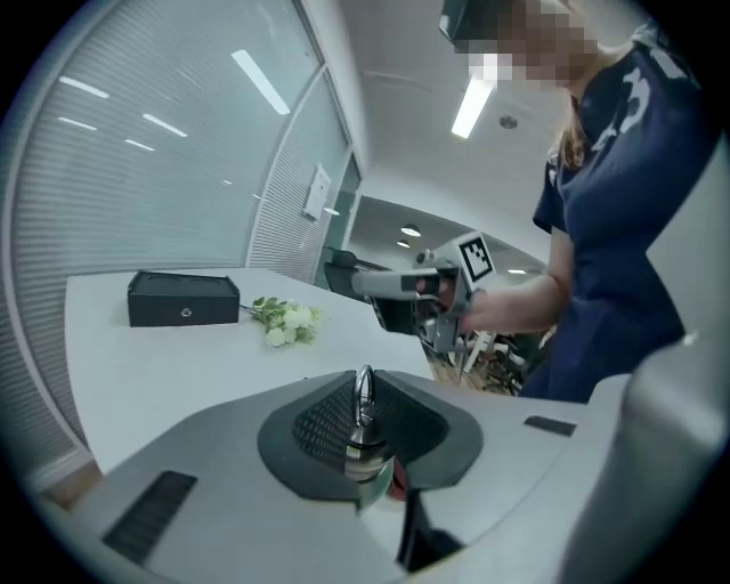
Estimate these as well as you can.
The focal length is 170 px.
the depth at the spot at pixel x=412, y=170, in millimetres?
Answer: 2583 mm
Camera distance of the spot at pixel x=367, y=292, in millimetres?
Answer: 199 mm
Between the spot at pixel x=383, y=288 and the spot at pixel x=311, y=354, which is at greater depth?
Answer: the spot at pixel x=311, y=354
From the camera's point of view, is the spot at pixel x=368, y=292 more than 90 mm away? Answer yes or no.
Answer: yes
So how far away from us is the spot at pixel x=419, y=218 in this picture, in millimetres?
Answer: 2993 mm
